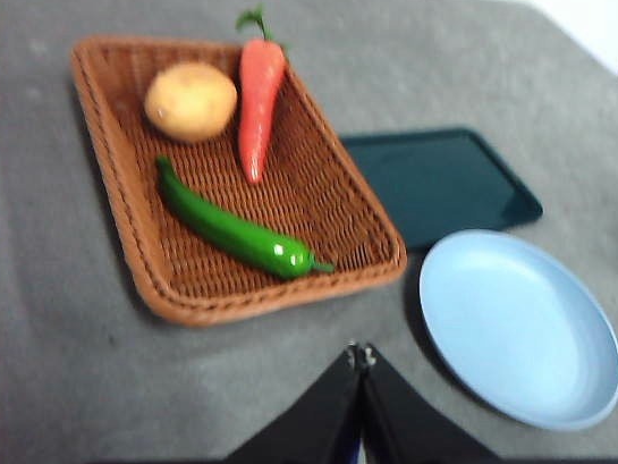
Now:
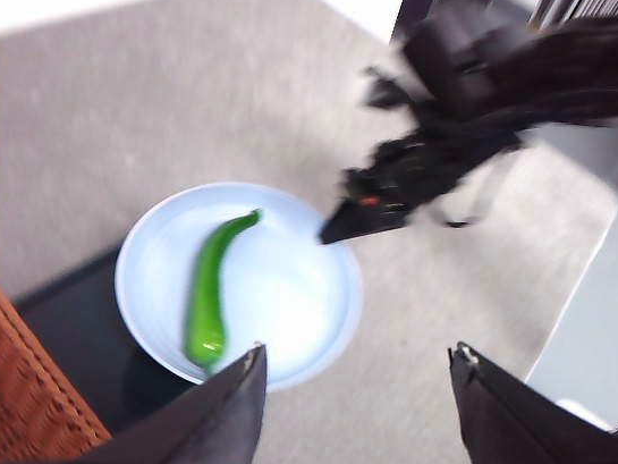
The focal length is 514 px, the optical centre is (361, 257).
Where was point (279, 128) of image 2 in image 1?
[520, 107]
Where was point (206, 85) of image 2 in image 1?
[466, 59]
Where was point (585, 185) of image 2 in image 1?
out of view
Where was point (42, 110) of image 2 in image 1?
[344, 34]
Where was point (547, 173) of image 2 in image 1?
out of view
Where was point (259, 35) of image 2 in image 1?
[511, 41]
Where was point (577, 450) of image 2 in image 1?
on the gripper
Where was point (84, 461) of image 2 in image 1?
on the gripper
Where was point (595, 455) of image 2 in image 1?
on the gripper
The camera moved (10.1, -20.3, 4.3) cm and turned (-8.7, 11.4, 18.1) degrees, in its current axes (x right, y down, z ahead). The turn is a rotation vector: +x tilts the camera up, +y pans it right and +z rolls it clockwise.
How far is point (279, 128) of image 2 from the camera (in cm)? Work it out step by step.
Same point in image 1: (520, 107)
Lens distortion: small
Corrected for the turn = (520, 107) rotated by (8.7, -11.4, -18.1) degrees = (353, -3)
Shift in y = -3 - 128 = -131 px
Pixels from centre = -3 - 257 = -260 px
Depth = (focal length × move down - pixels from centre × move ahead) / shift = (514 × (-20.3) - (-260) × 4.3) / (-131) = (-10434.2 - (-1118)) / (-131) = -9316.2 / (-131) = 71.1 cm
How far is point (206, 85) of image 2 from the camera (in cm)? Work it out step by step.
Same point in image 1: (466, 59)
Lens distortion: small
Corrected for the turn = (466, 59) rotated by (8.7, -11.4, -18.1) degrees = (284, -42)
Shift in y = -42 - 85 = -127 px
Pixels from centre = -42 - 257 = -299 px
Depth = (focal length × move down - pixels from centre × move ahead) / shift = (514 × (-20.3) - (-299) × 4.3) / (-127) = (-10434.2 - (-1285.7)) / (-127) = -9148.5 / (-127) = 72.0 cm
